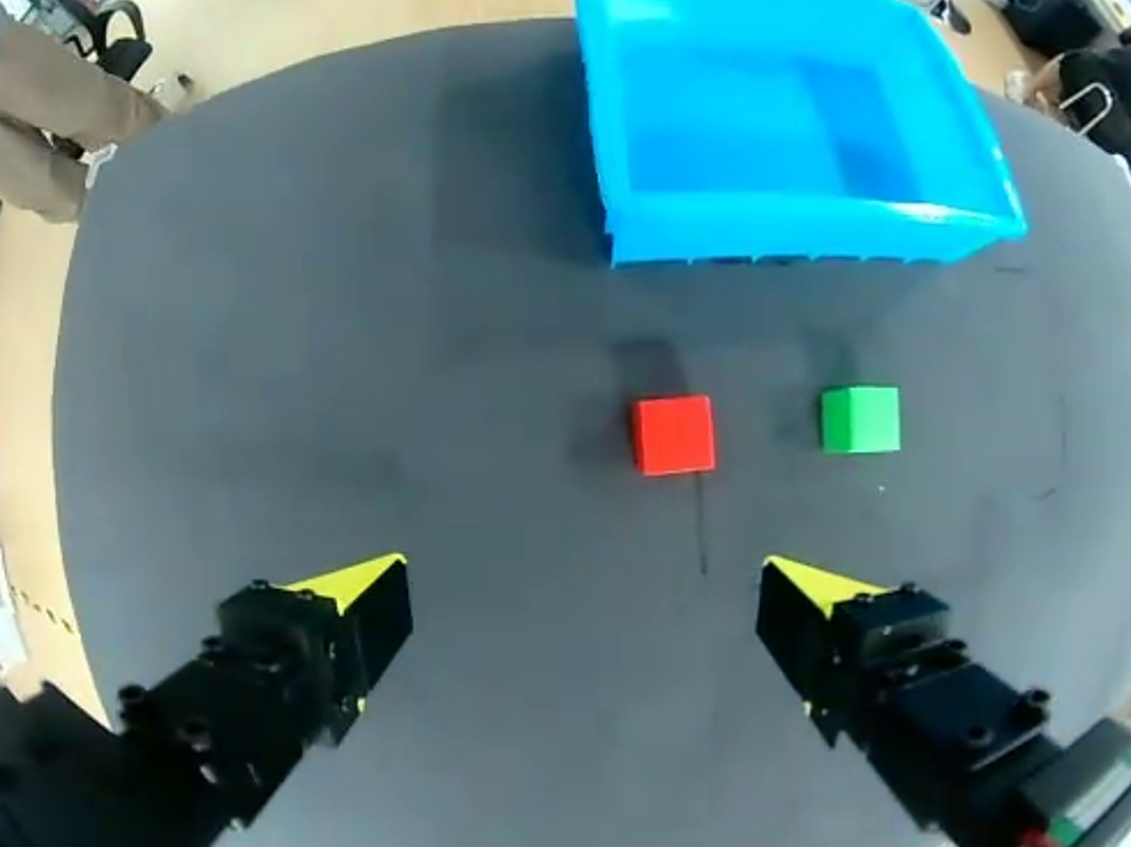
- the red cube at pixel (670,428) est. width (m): 0.032
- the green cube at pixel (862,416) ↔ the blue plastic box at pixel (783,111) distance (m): 0.183
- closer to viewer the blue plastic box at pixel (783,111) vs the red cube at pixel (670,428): red cube
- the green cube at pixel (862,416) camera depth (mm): 192
